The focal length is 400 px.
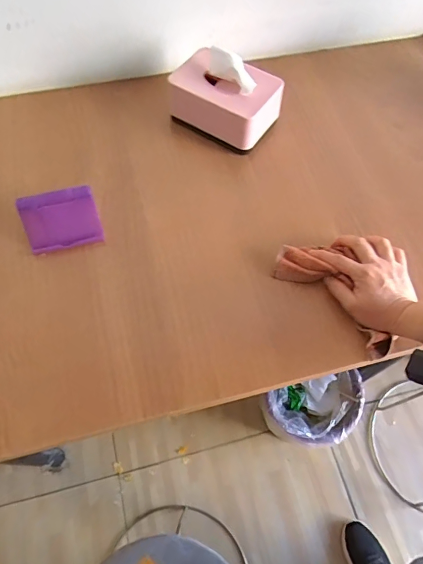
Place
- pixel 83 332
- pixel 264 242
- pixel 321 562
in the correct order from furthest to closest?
1. pixel 321 562
2. pixel 264 242
3. pixel 83 332

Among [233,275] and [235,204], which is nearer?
[233,275]

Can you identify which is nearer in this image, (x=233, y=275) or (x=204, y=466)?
(x=233, y=275)

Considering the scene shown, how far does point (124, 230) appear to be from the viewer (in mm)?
579

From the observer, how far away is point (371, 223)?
0.598 m

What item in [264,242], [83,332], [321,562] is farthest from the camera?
[321,562]

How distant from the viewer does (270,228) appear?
0.595 metres

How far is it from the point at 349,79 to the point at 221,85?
264mm

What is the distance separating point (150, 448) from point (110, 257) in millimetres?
749

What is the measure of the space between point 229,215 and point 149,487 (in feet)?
2.734

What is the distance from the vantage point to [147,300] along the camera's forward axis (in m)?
0.535

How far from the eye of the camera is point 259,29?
0.915m

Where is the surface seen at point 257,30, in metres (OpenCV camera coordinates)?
(0.107, -0.582, 0.924)

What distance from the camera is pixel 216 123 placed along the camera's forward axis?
62.3cm

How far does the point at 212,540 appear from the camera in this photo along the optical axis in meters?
1.018

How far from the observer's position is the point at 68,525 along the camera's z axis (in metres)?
1.012

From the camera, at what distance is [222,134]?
2.078 feet

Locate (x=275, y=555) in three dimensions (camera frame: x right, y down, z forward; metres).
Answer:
(0.163, 0.696, 1.018)

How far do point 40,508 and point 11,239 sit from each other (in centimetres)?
81.1

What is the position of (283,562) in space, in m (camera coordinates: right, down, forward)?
(0.183, 0.709, 1.011)

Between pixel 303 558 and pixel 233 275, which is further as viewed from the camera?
pixel 303 558

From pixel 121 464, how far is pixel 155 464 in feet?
0.297

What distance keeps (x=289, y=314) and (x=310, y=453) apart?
76.0 cm
